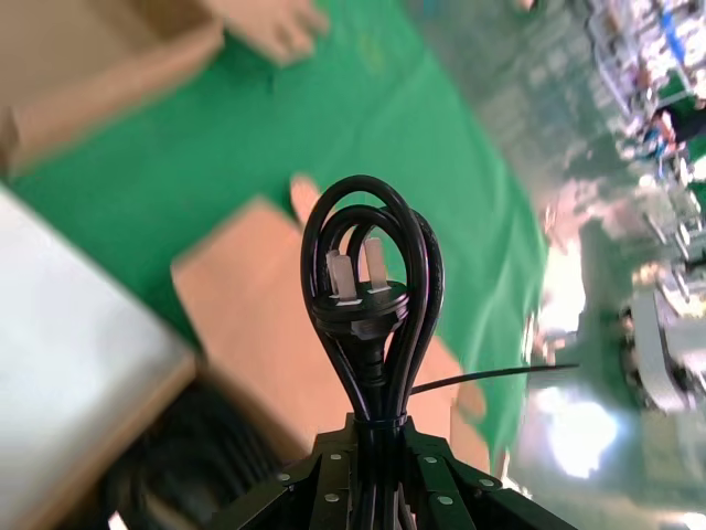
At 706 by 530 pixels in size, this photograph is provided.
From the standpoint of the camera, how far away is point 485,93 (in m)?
2.76

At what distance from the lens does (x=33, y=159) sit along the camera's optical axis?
0.26 m

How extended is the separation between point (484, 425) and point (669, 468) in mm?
3388

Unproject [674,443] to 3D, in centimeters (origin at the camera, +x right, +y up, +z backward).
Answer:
(230.6, -126.8, -308.8)

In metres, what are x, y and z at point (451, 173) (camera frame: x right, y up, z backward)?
(0.133, 0.129, -0.596)

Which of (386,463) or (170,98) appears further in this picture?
(170,98)

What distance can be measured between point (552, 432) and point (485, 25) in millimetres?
2705

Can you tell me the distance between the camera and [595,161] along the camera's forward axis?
13.214ft

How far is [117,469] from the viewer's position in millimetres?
225

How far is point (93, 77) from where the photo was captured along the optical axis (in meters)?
0.29

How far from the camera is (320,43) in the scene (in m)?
0.48

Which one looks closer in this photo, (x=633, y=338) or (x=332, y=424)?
(x=332, y=424)

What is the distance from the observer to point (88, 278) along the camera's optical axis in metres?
0.25

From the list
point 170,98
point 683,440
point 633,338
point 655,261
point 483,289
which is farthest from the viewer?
point 655,261

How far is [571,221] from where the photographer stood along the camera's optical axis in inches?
125.96

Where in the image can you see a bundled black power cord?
(370, 297)

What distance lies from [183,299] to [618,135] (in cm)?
579.7

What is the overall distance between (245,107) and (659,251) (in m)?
5.25
